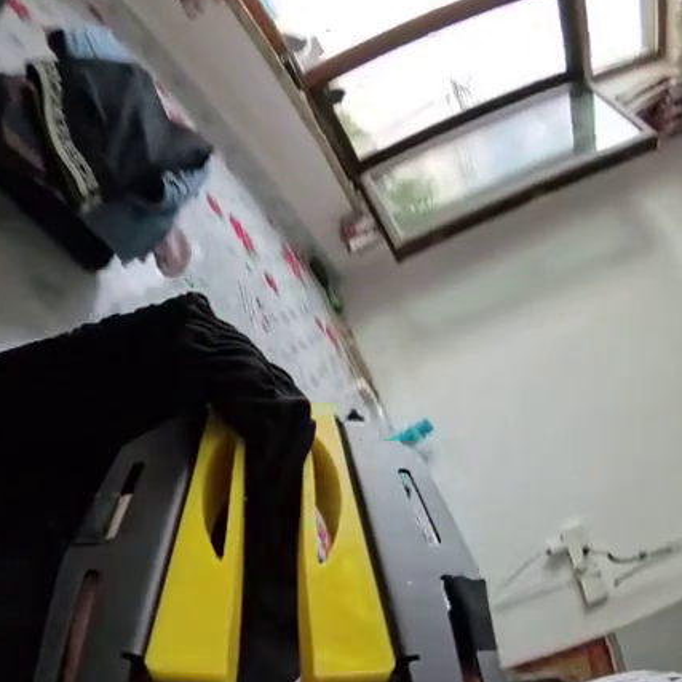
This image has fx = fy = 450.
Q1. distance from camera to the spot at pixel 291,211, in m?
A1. 2.389 metres

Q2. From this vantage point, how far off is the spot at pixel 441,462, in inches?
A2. 86.1 inches

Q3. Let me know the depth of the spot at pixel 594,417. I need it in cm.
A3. 200.8 centimetres

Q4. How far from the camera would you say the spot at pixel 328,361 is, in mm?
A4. 1911 millimetres

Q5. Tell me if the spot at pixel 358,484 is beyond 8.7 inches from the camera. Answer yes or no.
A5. no

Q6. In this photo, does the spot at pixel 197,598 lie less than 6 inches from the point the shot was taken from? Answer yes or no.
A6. yes

